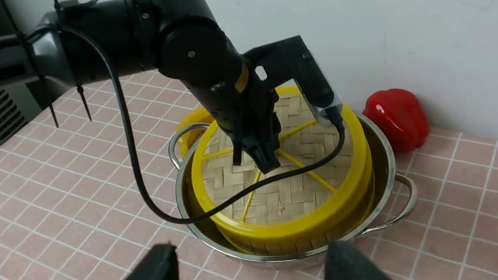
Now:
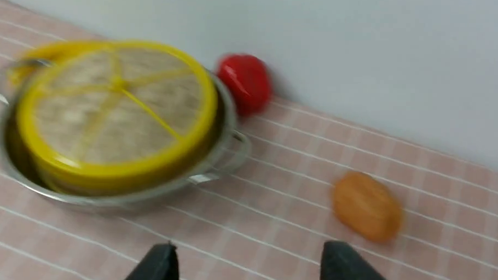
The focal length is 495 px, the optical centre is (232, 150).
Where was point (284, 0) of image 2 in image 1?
[435, 33]
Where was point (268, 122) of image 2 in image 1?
[432, 157]
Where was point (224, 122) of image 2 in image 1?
[387, 166]
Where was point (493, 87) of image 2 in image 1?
out of view
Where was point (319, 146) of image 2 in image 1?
[494, 178]
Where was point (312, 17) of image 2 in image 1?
[469, 44]
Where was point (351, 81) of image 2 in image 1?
out of view
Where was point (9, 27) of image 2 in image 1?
[174, 94]
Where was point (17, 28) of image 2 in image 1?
[181, 94]
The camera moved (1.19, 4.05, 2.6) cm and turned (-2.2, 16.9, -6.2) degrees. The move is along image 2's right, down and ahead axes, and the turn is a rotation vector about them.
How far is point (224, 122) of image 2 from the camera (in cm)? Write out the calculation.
Same point in image 1: (387, 166)
Lens distortion: small
Corrected for the turn = (387, 166) rotated by (2.2, -16.9, 6.2) degrees = (235, 155)
Parallax in y = 155 - 122 = 33 px
Pixels from centre = 155 - 150 = 5 px
Depth = (focal length * move down - pixels from centre * move ahead) / parallax = (495 * 4.05 - 5 * 2.6) / 33 = (2004.75 - 13) / 33 = 1991.75 / 33 = 60.4 cm
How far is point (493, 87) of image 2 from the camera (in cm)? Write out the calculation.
Same point in image 1: out of view, so can't triangulate
Depth by eye ≈ 60.6 cm
